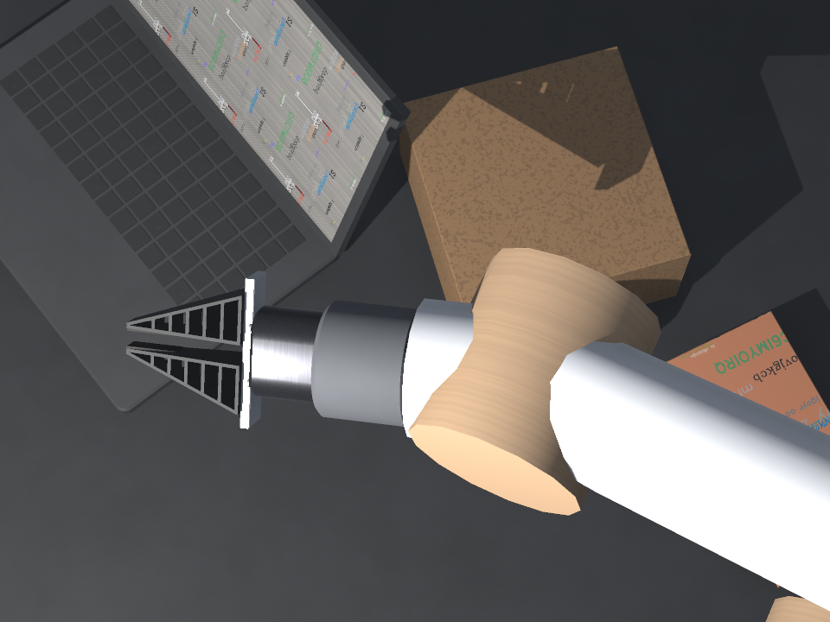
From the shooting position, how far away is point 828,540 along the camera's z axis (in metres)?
1.061

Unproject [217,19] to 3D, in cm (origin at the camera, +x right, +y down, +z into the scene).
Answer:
(-15.3, -22.6, 163.7)

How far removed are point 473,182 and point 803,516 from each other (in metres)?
0.581

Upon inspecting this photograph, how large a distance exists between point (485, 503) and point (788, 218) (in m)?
0.338

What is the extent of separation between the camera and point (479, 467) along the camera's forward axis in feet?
4.013

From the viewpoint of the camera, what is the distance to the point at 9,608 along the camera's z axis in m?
1.588

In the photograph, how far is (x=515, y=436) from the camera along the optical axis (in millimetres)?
1165

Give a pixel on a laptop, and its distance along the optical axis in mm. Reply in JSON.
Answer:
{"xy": [180, 163], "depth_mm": 1689}

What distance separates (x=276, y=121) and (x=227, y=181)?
0.249 feet

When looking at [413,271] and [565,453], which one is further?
[413,271]

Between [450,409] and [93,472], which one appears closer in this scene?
[450,409]

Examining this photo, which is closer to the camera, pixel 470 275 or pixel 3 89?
pixel 470 275

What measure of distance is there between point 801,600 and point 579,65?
18.56 inches

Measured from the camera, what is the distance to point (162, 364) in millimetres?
1282

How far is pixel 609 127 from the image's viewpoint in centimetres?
160.8

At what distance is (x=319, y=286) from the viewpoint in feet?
5.479

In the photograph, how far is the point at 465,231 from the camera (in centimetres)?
158.2

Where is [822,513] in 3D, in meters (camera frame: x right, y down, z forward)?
(0.206, 0.102, 1.065)
